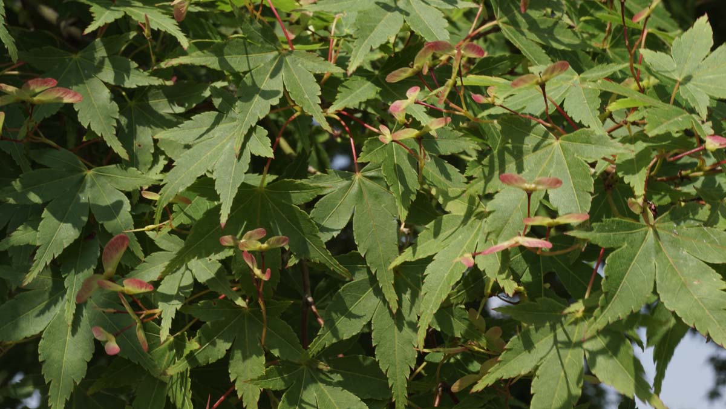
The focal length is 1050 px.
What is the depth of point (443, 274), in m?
0.46
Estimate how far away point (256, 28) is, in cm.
48.7
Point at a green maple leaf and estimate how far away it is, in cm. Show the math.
Pixel: (256, 216)
Endpoints: (191, 232), (313, 222)
Size in the image = sqrt((313 - 191)^2 + (232 - 222)^2) = 122 px
Actual size ≈ 5.4 cm
Depth = focal length * actual size / size in the image = 1050 * 5.4 / 122 = 46.5 cm
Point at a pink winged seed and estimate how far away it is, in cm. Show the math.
Pixel: (58, 96)
Endpoints: (32, 98), (82, 95)
Size in the image = sqrt((82 - 32)^2 + (98 - 95)^2) = 50 px
Actual size ≈ 2.2 cm
Depth = focal length * actual size / size in the image = 1050 * 2.2 / 50 = 46.2 cm
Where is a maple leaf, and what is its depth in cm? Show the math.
Pixel: (75, 202)
Endpoints: (15, 202), (152, 178)
Size in the image = sqrt((152 - 15)^2 + (202 - 178)^2) = 139 px
Actual size ≈ 6.4 cm
Depth = focal length * actual size / size in the image = 1050 * 6.4 / 139 = 48.3 cm
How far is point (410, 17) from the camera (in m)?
0.48
